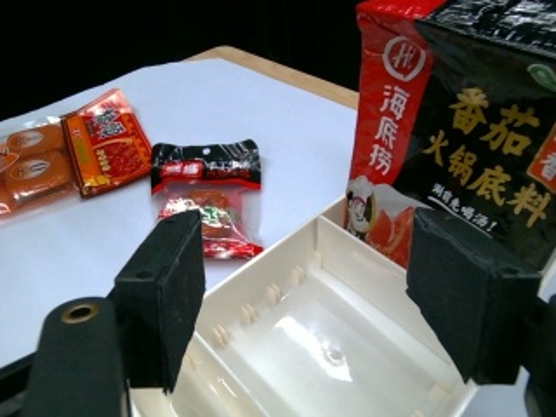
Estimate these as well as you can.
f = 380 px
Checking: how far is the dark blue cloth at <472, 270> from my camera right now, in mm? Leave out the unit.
not in view

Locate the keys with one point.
no keys in view

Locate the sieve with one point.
sieve not found

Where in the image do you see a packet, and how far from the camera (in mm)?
<497, 131>, 177 millimeters

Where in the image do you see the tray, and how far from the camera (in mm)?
<245, 291>, 261 millimeters

